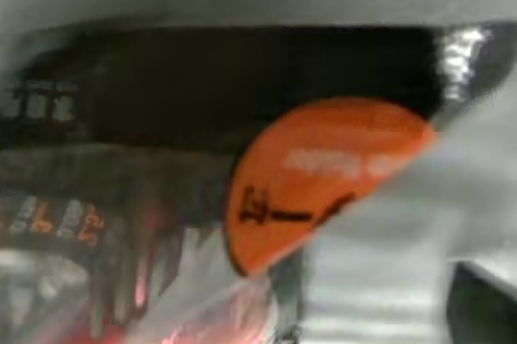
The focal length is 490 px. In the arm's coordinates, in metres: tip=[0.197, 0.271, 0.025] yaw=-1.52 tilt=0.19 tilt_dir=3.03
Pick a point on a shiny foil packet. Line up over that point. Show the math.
Shiny foil packet: pixel (110, 173)
Going straight down, the gripper lands at: (227, 247)
Error right in the image: about -0.015 m
Error up in the image: about 0.039 m
Image right, in the arm's axes = (cos(yaw), sin(yaw)) = (cos(-1.52), sin(-1.52)) = (0.051, -0.999)
Image up, in the arm's axes = (-sin(yaw), cos(yaw)) = (0.999, 0.051)
Move = error right * image right + error up * image up = -0.015 * (0.051, -0.999) + 0.039 * (0.999, 0.051) = (0.038, 0.017) m
Target = tip + move = (0.197, 0.271) + (0.038, 0.017) = (0.235, 0.288) m
Length of the move = sqrt(0.038^2 + 0.017^2) = 0.042 m
Already lined up (within 0.02 m)? 0.042 >= 0.02, so no
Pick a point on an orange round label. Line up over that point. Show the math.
Orange round label: pixel (313, 197)
Going straight down, the gripper lands at: (227, 247)
Error right in the image: about 0.012 m
Error up in the image: about 0.035 m
Image right, in the arm's axes = (cos(yaw), sin(yaw)) = (cos(-1.52), sin(-1.52)) = (0.051, -0.999)
Image up, in the arm's axes = (-sin(yaw), cos(yaw)) = (0.999, 0.051)
Move = error right * image right + error up * image up = 0.012 * (0.051, -0.999) + 0.035 * (0.999, 0.051) = (0.036, -0.010) m
Target = tip + move = (0.197, 0.271) + (0.036, -0.010) = (0.233, 0.261) m
Length of the move = sqrt(0.036^2 + (-0.010)^2) = 0.037 m
Already lined up (within 0.02 m)? 0.037 >= 0.02, so no
